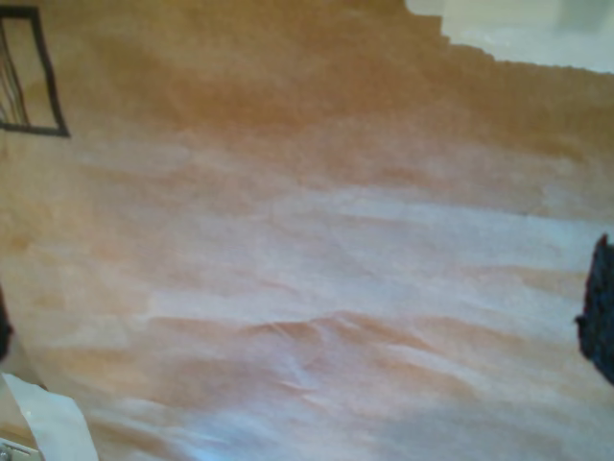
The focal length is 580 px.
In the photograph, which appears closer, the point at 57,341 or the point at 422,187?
the point at 422,187

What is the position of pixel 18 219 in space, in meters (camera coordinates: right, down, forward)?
(-0.108, -0.006, 0.222)

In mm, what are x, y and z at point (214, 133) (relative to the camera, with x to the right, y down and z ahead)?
(-26, -29, 170)

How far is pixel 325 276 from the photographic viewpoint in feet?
0.635

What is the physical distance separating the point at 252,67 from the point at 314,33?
0.020 meters

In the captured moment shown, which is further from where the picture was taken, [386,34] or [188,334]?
[188,334]

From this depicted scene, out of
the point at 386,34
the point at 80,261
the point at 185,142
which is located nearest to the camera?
the point at 386,34

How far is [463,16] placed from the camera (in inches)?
5.12

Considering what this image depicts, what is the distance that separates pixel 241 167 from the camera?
174mm

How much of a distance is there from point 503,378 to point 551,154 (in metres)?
0.090

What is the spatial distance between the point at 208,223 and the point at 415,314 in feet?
0.246

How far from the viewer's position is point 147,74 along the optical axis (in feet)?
0.538

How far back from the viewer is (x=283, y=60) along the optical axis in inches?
5.88

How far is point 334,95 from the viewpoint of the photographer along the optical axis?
15.1 cm

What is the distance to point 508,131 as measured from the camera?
14.3cm

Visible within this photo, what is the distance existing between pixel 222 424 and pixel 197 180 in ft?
0.455

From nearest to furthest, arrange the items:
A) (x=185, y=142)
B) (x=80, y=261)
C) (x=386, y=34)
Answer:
(x=386, y=34), (x=185, y=142), (x=80, y=261)

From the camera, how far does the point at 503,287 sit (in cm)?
17.4

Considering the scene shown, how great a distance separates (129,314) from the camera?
24.2cm

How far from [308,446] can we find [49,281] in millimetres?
132

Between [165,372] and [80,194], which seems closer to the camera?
[80,194]

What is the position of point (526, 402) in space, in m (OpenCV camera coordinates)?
(0.077, 0.059, 0.205)

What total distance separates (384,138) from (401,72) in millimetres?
19
